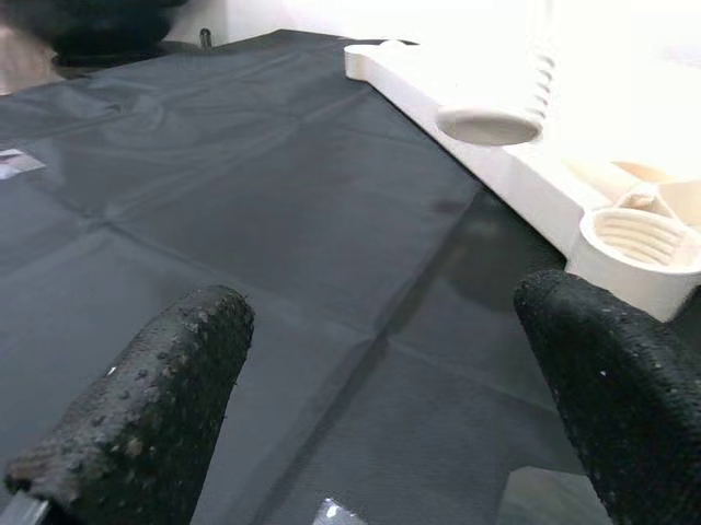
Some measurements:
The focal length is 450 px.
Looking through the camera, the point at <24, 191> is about 32.3 cm away.
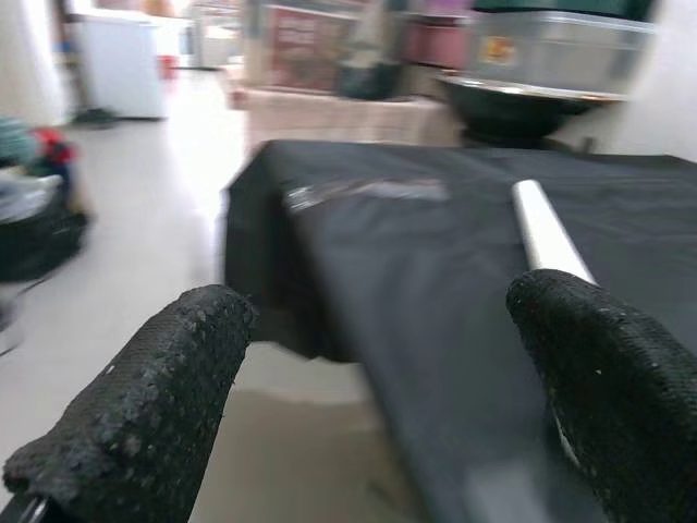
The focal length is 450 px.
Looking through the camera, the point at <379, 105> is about 118.1 cm away.
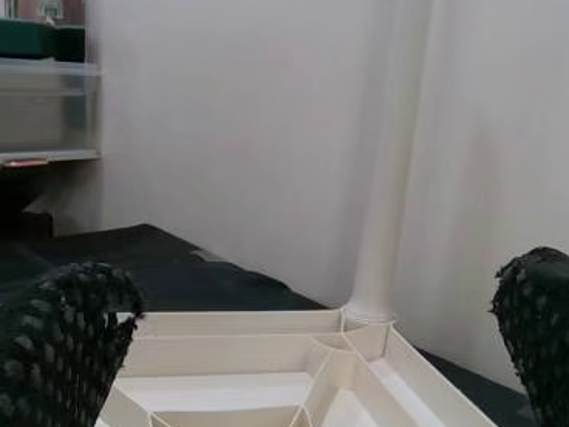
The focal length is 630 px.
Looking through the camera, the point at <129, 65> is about 95.7 cm away.
